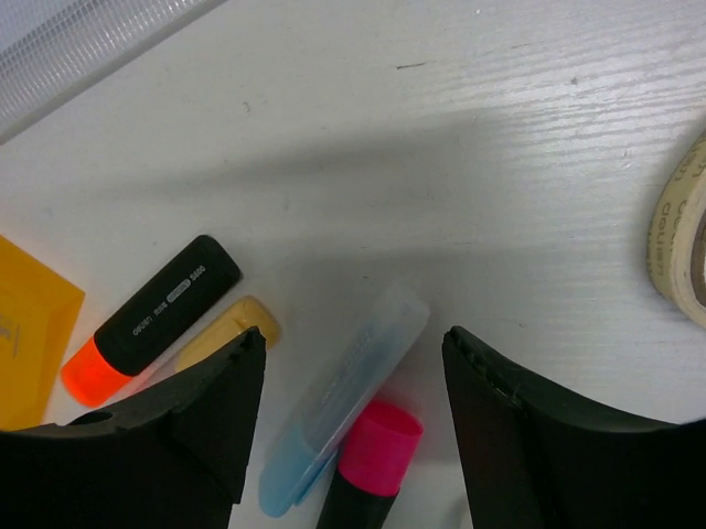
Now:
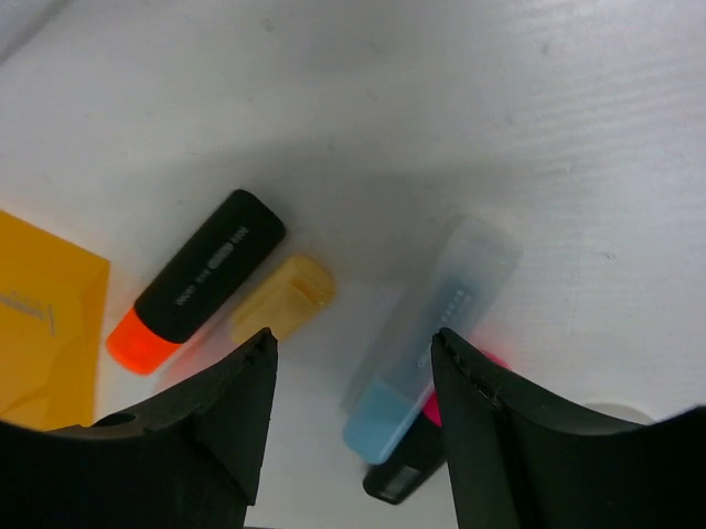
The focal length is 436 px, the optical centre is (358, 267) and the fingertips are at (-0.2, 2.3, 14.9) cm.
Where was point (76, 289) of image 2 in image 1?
[47, 313]
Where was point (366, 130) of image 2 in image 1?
[314, 194]
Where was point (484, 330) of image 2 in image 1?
[401, 388]
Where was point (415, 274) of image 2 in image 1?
[343, 328]
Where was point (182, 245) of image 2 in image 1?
[148, 280]
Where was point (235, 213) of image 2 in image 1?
[197, 253]
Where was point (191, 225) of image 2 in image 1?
[160, 264]
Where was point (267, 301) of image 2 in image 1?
[214, 337]
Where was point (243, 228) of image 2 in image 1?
[201, 267]
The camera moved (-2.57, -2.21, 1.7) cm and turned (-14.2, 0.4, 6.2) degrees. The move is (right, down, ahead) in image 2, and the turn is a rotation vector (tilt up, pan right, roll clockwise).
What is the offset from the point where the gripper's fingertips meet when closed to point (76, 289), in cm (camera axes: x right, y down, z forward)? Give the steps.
Same point in image 1: (47, 313)
Lens distortion: small
Corrected for the turn = (47, 313) rotated by (14.2, -0.4, -6.2) degrees = (45, 238)
Parallax in y = 238 − 289 = -51 px
Pixels from centre = 238 − 267 = -29 px
Depth = (focal length × move down − pixels from centre × move ahead) / parallax = (436 × (-2.21) − (-29) × 1.7) / (-51) = (-963.56 − (-49.3)) / (-51) = -914.26 / (-51) = 17.9 cm
Right of the camera = (x − centre x) × depth / focal length = (76 − 358) × 17.9 / 436 = -11.6 cm
Down from the camera = (y − centre y) × depth / focal length = (289 − 267) × 17.9 / 436 = 0.9 cm
Offset = (right, down, depth) − fingertips = (-11.6, 0.9, 17.9) − (-0.2, 2.3, 14.9) = (-11.4, -1.4, 3.0) cm
Between the fingers? no
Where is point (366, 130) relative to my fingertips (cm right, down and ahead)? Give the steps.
Same point in image 1: (314, 194)
Lens distortion: small
Corrected for the turn = (314, 194) rotated by (14.2, -0.4, -6.2) degrees = (293, 82)
Parallax in x = 293 − 366 = -73 px
Pixels from centre = 293 − 358 = -65 px
Depth = (focal length × move right − pixels from centre × move ahead) / parallax = (436 × (-2.57) − (-65) × 1.7) / (-73) = (-1120.52 − (-110.5)) / (-73) = -1010.02 / (-73) = 13.8 cm
Right of the camera = (x − centre x) × depth / focal length = (366 − 358) × 13.8 / 436 = 0.3 cm
Down from the camera = (y − centre y) × depth / focal length = (130 − 267) × 13.8 / 436 = -4.3 cm
Offset = (right, down, depth) − fingertips = (0.3, -4.3, 13.8) − (-0.2, 2.3, 14.9) = (0.5, -6.6, -1.1) cm
Between the fingers? no
